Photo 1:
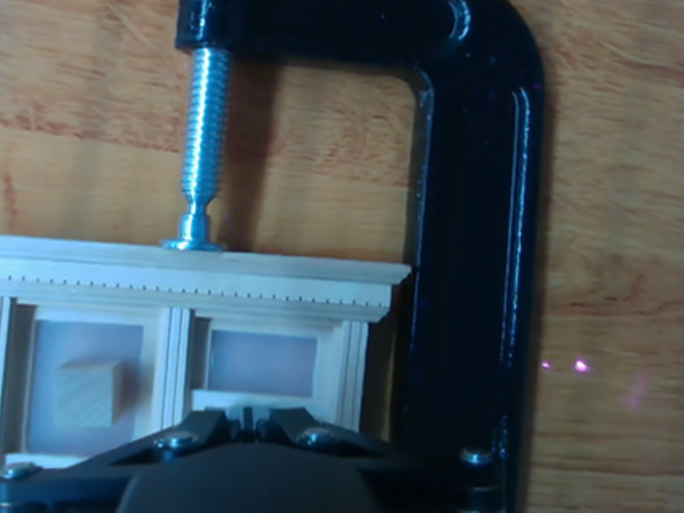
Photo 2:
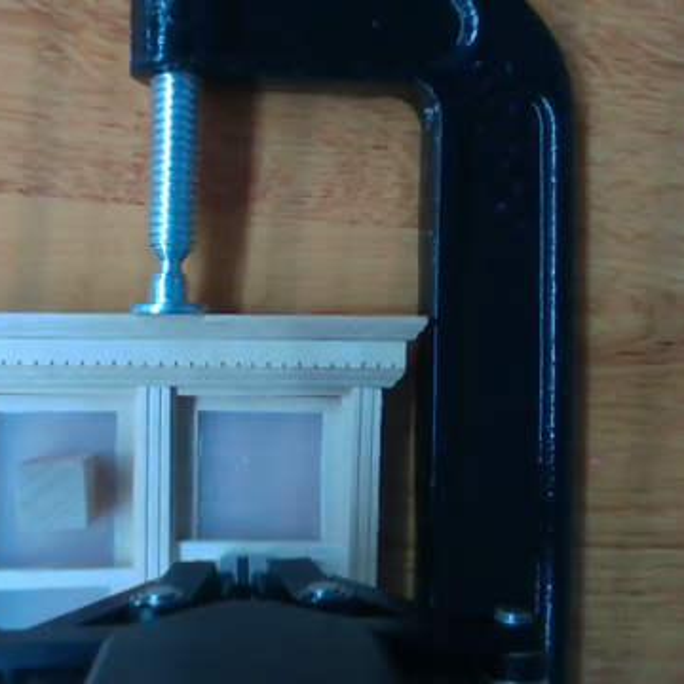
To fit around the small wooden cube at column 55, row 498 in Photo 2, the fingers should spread 20 millimetres.
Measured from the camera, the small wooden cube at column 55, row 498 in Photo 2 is 251 millimetres away.
